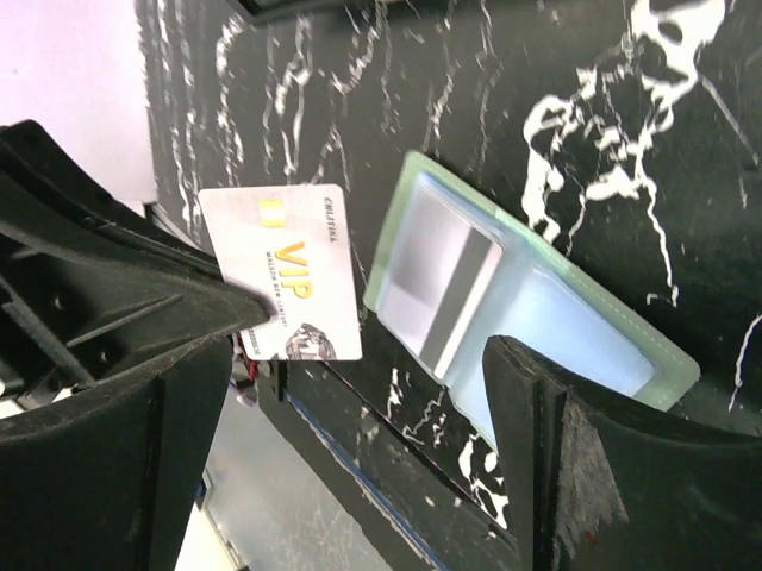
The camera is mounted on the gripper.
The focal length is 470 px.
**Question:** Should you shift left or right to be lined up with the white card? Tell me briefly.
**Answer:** Left, as far as I can tell.

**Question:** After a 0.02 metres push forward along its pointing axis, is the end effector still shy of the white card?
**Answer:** yes

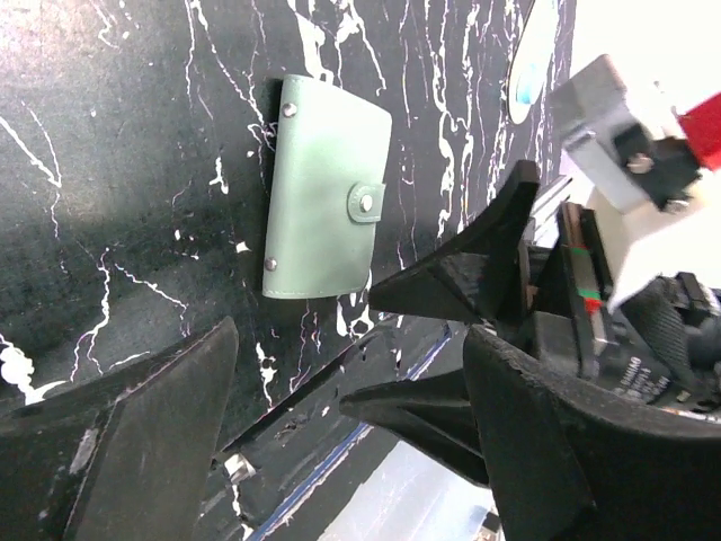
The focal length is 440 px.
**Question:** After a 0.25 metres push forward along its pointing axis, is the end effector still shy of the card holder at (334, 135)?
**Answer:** no

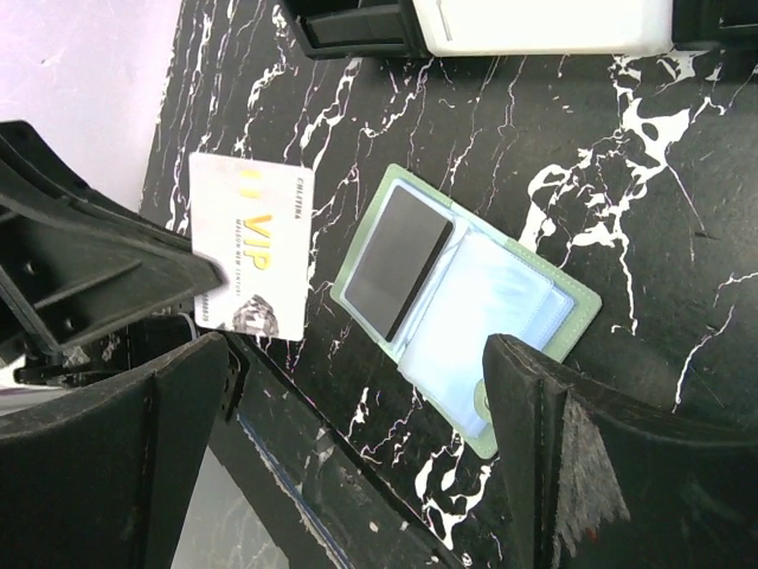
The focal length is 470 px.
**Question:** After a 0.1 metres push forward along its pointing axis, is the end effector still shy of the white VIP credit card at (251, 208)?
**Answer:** no

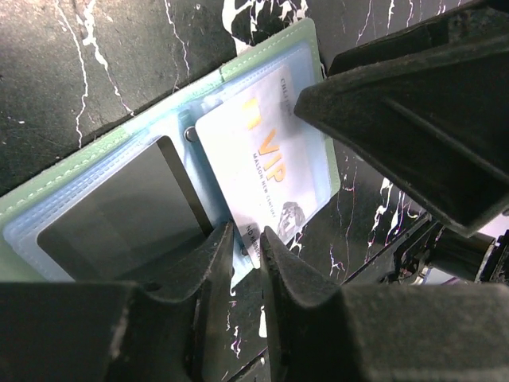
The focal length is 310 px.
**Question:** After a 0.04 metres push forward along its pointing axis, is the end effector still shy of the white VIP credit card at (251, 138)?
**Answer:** no

